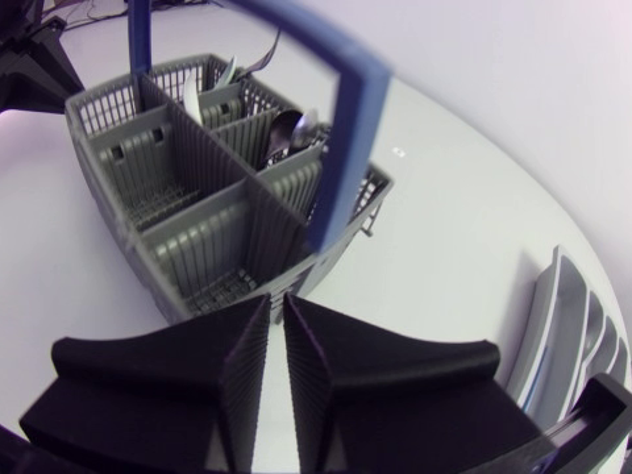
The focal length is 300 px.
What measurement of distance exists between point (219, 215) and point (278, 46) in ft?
1.770

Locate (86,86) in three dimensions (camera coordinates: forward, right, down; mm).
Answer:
(351, -387, -259)

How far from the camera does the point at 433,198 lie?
0.374 m

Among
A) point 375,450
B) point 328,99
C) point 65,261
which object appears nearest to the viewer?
point 375,450

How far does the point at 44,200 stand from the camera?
229mm

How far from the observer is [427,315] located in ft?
0.904

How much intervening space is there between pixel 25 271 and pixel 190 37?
0.581 m

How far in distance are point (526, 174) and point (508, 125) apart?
0.107 m

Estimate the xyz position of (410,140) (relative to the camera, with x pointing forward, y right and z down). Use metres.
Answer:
(0.440, 0.152, -0.150)

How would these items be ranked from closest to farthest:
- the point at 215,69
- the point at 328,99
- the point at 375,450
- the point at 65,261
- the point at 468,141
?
the point at 375,450
the point at 65,261
the point at 215,69
the point at 328,99
the point at 468,141

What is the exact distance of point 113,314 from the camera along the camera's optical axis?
0.201 m

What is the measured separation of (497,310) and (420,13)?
22.04 inches

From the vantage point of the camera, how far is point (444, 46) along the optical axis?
484 millimetres

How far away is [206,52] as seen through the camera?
47.5 centimetres

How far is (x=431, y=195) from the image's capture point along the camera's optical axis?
0.376 meters

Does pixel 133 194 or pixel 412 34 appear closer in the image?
pixel 133 194

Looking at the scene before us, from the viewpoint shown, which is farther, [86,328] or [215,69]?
[215,69]

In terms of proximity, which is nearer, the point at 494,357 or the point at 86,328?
the point at 494,357

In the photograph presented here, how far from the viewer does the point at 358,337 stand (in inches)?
2.49

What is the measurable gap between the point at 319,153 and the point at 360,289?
130 millimetres

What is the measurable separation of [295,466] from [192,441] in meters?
0.201

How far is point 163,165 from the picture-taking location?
0.218 meters

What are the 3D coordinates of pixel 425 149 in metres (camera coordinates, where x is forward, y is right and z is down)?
(0.437, 0.176, -0.135)
